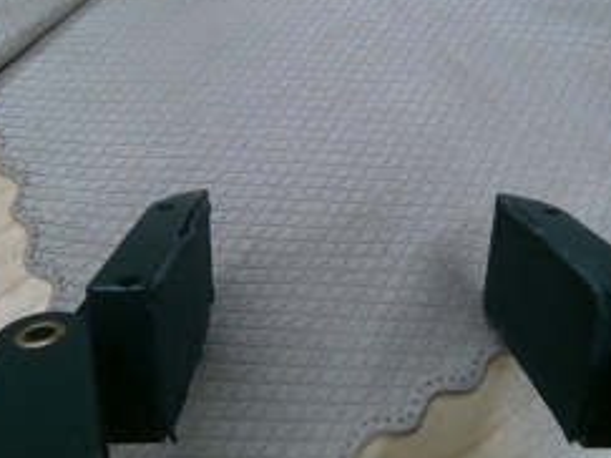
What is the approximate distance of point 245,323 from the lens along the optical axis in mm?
96

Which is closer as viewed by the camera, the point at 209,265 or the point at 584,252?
the point at 584,252

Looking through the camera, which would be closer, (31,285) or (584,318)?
(584,318)

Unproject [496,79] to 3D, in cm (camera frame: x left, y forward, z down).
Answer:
(-4.5, 12.8, -3.6)

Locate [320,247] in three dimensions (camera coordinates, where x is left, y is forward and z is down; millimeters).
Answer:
(-3, 102, 3)

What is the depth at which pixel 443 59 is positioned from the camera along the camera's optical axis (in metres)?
0.133

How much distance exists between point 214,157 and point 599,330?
7.8cm

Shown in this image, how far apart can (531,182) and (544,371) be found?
0.046 meters

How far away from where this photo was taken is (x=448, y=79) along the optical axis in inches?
5.03

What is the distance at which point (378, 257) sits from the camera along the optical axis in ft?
0.331

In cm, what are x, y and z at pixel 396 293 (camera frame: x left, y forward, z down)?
(-1.6, 9.8, 1.1)

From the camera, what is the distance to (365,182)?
108mm

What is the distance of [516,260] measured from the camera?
8.2 centimetres

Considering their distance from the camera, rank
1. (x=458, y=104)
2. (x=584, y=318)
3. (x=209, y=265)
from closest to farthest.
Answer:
(x=584, y=318)
(x=209, y=265)
(x=458, y=104)

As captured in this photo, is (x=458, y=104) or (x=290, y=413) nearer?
(x=290, y=413)

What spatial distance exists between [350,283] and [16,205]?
0.247 feet

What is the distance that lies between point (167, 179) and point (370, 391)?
0.057 meters

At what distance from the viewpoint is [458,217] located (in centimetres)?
10.5

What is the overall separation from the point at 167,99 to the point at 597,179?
98 millimetres

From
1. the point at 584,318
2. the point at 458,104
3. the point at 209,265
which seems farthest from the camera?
the point at 458,104

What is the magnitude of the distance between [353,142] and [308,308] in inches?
1.51

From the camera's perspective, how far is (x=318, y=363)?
0.102 m

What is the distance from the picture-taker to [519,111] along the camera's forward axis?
12.2 cm
